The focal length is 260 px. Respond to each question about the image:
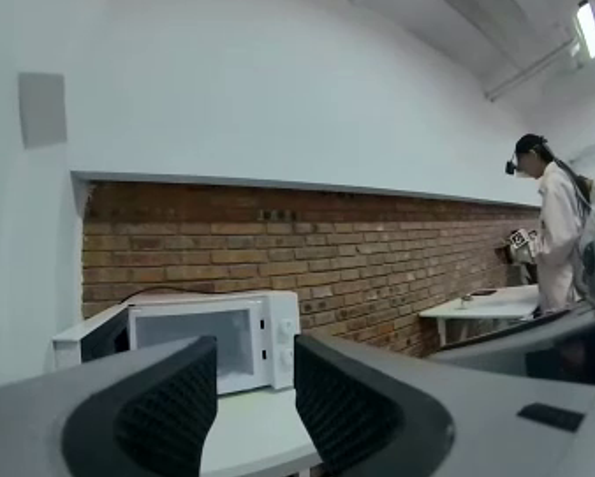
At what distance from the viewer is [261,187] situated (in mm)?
1159

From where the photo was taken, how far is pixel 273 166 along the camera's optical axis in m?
1.030

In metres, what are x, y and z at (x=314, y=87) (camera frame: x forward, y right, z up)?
(1.233, 0.103, 0.767)

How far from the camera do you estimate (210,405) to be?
4.02 inches

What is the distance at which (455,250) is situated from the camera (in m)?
1.866

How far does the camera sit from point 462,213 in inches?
79.53

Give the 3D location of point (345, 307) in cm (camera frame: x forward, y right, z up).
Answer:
(128.0, 23.4, -33.0)

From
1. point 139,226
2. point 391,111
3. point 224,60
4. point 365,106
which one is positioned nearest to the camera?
point 139,226

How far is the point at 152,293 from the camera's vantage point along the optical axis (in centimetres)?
86.6

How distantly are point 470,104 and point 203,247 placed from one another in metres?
2.978

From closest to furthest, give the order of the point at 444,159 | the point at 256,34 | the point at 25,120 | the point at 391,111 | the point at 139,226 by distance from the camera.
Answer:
the point at 25,120
the point at 139,226
the point at 256,34
the point at 391,111
the point at 444,159

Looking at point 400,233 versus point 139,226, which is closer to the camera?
point 139,226

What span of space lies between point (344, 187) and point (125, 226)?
94.9 cm

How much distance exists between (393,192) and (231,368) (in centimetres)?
117.6

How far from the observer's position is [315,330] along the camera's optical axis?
118.0 centimetres

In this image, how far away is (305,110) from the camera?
1.170 m

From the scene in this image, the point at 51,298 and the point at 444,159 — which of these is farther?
the point at 444,159

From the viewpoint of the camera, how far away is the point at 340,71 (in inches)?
54.12

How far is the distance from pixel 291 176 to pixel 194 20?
2.982 feet

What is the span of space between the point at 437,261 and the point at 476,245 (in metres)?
0.651

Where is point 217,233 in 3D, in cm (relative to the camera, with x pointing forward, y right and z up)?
(102.6, -31.8, 1.8)

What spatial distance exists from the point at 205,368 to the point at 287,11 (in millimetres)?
1857
